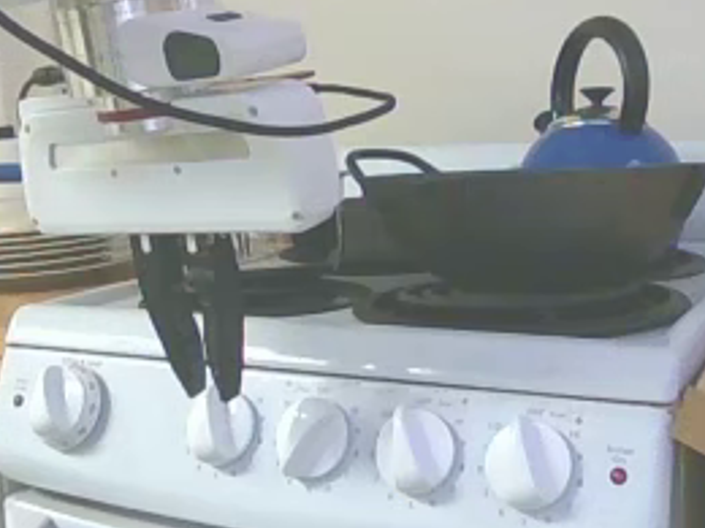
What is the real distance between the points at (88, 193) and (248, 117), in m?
0.129
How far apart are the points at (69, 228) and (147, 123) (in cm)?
10.2
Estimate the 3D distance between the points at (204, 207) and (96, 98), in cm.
7.7
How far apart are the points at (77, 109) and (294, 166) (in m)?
0.144
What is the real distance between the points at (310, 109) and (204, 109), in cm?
5.3
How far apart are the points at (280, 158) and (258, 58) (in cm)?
4.9
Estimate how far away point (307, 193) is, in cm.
52.7
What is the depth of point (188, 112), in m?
0.535
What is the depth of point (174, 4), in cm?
53.6
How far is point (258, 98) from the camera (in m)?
0.516
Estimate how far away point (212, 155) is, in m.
0.551
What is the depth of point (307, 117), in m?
0.535
